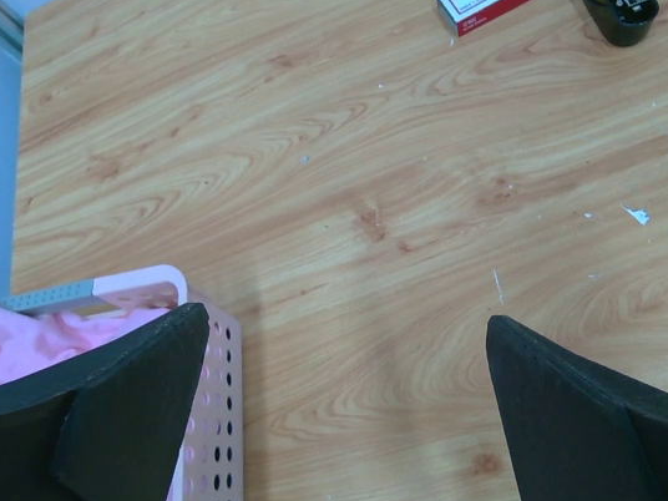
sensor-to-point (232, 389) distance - 31.1 cm.
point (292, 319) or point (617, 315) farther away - Point (292, 319).
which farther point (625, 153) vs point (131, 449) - Point (625, 153).
